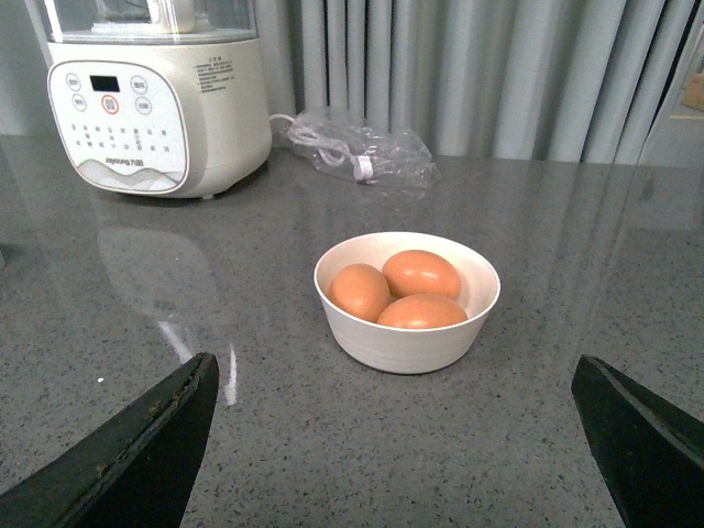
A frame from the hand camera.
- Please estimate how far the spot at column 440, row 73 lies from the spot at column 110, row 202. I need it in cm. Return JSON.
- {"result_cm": 48.6}
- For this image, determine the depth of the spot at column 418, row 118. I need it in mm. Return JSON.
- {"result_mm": 680}
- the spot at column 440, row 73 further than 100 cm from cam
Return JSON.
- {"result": false}
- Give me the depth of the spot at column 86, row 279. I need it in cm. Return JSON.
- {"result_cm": 36.6}
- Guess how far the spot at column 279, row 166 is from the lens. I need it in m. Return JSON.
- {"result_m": 0.632}
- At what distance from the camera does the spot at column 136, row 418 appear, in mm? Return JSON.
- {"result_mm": 75}
